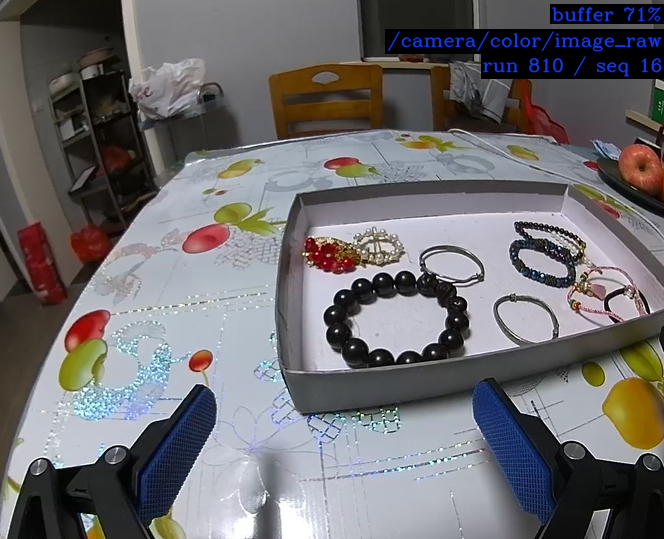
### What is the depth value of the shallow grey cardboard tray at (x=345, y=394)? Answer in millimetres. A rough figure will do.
138

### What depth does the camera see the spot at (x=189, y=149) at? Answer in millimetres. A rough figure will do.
1263

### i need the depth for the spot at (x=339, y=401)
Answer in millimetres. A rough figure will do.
142

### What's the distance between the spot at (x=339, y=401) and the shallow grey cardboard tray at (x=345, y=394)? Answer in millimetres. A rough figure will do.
8

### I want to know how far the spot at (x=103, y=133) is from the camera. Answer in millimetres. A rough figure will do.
1745

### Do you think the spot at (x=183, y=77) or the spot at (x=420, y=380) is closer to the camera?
spot at (x=420, y=380)

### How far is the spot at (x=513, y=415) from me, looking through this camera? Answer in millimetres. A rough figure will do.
75

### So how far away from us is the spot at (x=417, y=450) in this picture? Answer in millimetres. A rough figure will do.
128

